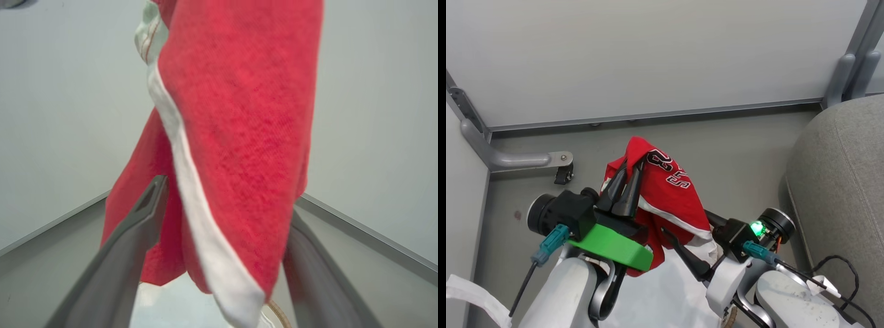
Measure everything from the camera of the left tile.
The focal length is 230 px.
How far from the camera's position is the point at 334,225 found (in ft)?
2.204

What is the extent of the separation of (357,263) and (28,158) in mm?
818

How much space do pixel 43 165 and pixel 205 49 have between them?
0.530 m

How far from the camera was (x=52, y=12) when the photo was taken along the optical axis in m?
0.347

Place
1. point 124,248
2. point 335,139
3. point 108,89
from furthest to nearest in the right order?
point 335,139 > point 108,89 > point 124,248

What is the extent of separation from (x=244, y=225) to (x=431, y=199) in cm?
61.2

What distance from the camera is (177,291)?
1.479 ft

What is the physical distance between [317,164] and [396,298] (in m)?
0.375

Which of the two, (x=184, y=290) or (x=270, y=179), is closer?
(x=270, y=179)

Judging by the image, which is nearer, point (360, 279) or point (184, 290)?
point (184, 290)

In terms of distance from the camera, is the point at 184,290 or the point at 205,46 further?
the point at 184,290

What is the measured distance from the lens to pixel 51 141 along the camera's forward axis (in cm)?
43.8

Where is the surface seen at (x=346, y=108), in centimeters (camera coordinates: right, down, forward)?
(28.5, -12.7, 51.6)

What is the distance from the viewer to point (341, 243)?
64.7 centimetres

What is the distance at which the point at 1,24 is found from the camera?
1.112ft

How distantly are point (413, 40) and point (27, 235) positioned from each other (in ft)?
2.931

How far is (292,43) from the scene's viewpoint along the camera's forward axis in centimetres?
7.0

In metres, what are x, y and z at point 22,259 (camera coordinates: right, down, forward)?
(-0.486, 0.236, 0.506)

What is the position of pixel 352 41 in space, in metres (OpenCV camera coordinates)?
(0.267, -0.245, 0.454)

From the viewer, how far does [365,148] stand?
1.727 feet

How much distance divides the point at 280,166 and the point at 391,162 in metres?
0.564

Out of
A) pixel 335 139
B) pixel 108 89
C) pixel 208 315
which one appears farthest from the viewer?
pixel 335 139

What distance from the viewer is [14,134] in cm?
37.9
